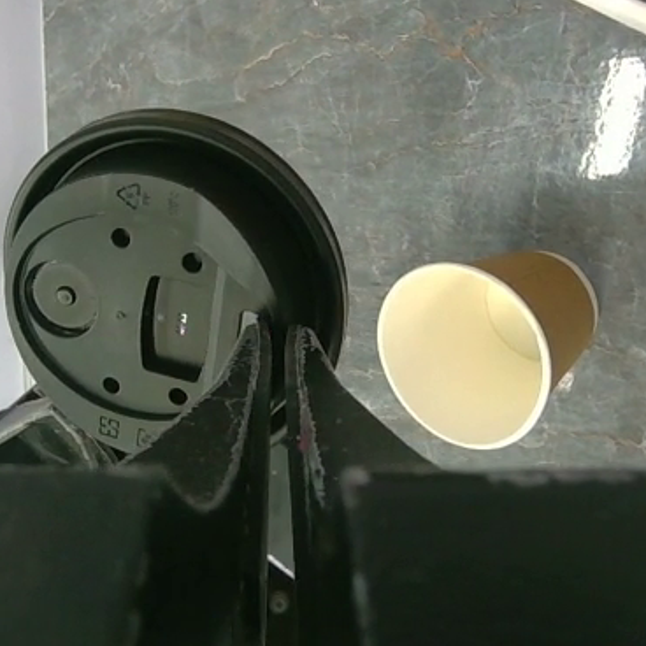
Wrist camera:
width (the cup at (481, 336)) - 8 centimeters.
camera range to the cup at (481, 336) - 39 centimeters.
